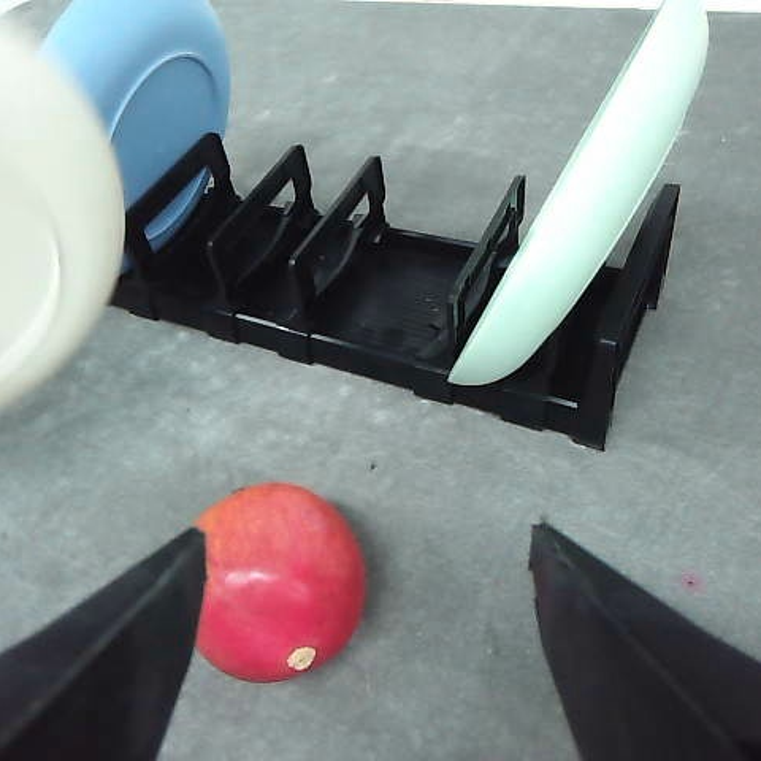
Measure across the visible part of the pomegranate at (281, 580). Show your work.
Actual size ≈ 7.9 cm
Edge pixels: (281, 482), (281, 680)
Size in the image = 680 − 482 = 198 px
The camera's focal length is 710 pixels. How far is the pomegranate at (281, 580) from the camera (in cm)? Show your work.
Depth = focal length × actual size ÷ size in the image = 710 × 7.9 ÷ 198 = 28.3 cm
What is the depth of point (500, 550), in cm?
33.9
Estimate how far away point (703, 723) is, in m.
0.071
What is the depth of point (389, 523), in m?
0.357
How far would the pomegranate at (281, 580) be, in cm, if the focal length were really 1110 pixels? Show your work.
Depth = focal length × actual size ÷ size in the image = 1110 × 7.9 ÷ 198 = 44.3 cm
